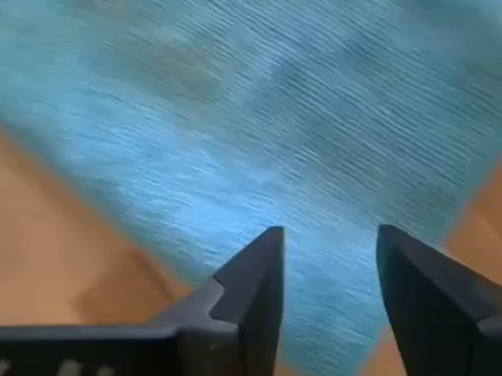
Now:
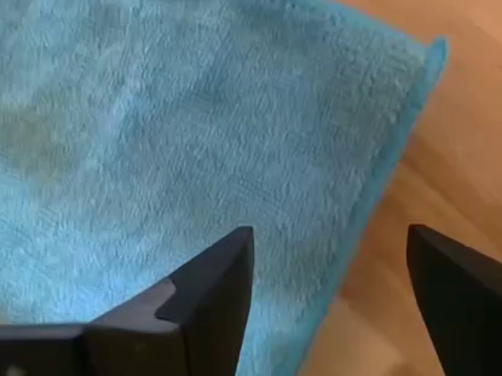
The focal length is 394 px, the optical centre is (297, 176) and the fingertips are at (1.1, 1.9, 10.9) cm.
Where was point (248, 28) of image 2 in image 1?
[407, 4]
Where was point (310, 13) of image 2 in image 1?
out of view
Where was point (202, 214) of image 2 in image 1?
[331, 154]
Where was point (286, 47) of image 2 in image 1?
[440, 22]
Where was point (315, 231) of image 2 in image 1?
[438, 178]
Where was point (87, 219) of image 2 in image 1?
[221, 146]
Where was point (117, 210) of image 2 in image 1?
[252, 142]
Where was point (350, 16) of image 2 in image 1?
out of view
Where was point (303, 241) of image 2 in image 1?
[426, 183]
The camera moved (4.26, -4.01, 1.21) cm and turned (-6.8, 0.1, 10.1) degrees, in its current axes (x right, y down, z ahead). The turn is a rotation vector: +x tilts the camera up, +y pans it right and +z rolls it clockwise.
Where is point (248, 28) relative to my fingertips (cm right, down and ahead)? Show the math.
In image 1: (407, 4)
Lens distortion: small
With the camera's turn undone = (407, 4) rotated by (6.8, -0.1, -10.1) degrees = (375, -73)
Parallax in x = 375 - 248 = 127 px
Pixels from centre = 375 - 297 = 78 px
Depth = (focal length * move right - pixels from centre * move ahead) / parallax = (394 * 4.26 - 78 * 1.21) / 127 = (1678.44 - 94.38) / 127 = 1584.06 / 127 = 12.5 cm
Right of the camera = (x - centre x) * depth / focal length = (248 - 297) * 12.5 / 394 = -1.6 cm
Down from the camera = (y - centre y) * depth / focal length = (28 - 176) * 12.5 / 394 = -4.7 cm
From the fingertips = (right, down, depth) - fingertips = (-1.6, -4.7, 12.5) - (1.1, 1.9, 10.9) = (-2.7, -6.6, 1.6) cm
Between the fingers? no
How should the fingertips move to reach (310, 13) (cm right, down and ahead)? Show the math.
In image 1: out of view, so can't triangulate
Depth by eye ≈ 12.2 cm
Right of the camera = (x - centre x) * depth / focal length = (310 - 297) * 12.2 / 394 = 0.4 cm
Down from the camera = (y - centre y) * depth / focal length = (13 - 176) * 12.2 / 394 = -5.0 cm
From the fingertips = (right, down, depth) - fingertips = (0.4, -5.0, 12.2) - (1.1, 1.9, 10.9) = (-0.7, -6.9, 1.3) cm
Between the fingers? no
